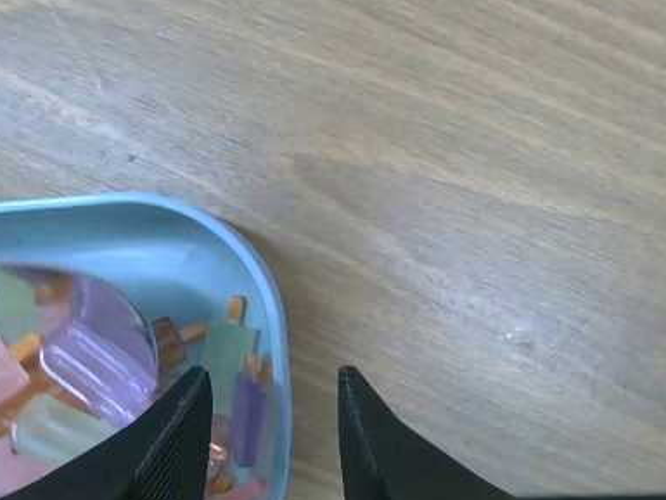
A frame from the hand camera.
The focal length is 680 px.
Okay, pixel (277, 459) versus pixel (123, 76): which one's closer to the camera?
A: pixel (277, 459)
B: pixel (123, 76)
A: pixel (277, 459)
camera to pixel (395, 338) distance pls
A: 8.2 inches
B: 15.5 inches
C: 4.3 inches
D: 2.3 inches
A: 8.2 inches
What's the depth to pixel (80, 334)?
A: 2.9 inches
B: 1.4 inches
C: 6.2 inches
C: 6.2 inches
